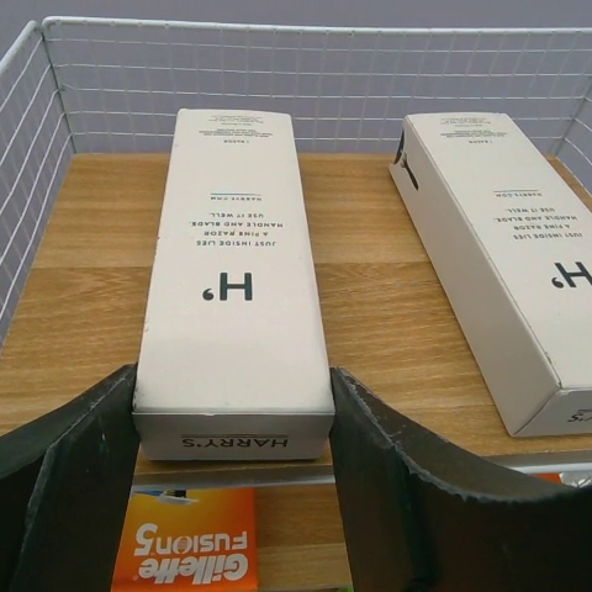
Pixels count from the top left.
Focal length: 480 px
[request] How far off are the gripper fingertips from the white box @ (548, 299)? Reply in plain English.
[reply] Straight-line range from the fingertips to the white box @ (548, 299): 0.108 m.
